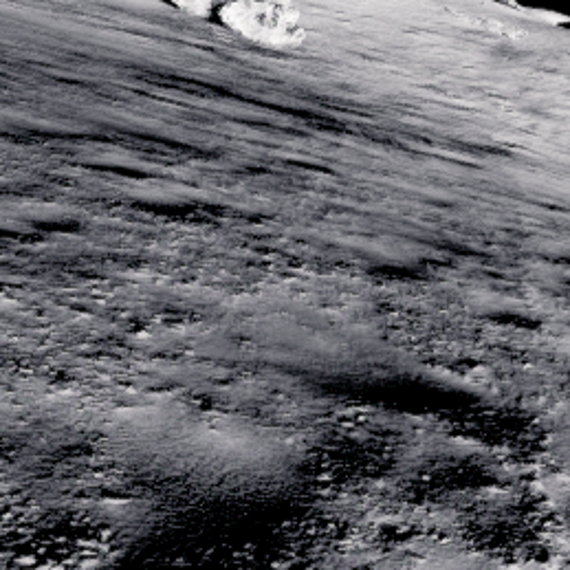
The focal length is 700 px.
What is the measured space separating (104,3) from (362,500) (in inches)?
904

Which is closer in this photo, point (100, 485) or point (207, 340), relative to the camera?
point (100, 485)

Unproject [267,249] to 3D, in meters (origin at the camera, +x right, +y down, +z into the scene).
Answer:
(-0.13, -0.35, 6.33)

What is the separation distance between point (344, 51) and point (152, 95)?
18.8 m

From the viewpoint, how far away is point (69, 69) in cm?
1218

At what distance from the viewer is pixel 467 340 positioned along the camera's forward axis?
5632 mm

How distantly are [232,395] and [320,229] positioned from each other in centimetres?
372

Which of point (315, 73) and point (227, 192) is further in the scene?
point (315, 73)

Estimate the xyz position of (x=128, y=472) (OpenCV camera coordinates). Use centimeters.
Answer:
(-60, 70, 315)

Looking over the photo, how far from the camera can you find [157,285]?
4937mm

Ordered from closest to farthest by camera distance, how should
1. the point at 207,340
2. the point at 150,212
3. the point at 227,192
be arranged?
the point at 207,340 → the point at 150,212 → the point at 227,192

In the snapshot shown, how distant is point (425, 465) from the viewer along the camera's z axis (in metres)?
3.78

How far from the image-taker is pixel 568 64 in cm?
4022

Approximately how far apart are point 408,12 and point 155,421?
143 ft

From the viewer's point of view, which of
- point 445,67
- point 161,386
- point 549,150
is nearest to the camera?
point 161,386

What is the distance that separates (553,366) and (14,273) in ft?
13.0

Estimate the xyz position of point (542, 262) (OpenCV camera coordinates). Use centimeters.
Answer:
(330, -31, 882)

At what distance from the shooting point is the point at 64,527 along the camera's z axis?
280cm

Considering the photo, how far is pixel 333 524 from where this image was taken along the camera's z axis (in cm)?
317

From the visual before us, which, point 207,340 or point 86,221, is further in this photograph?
point 86,221

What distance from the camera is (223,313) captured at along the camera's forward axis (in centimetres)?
482

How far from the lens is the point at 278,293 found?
5.43 metres

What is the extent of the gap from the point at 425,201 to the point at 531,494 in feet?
23.3
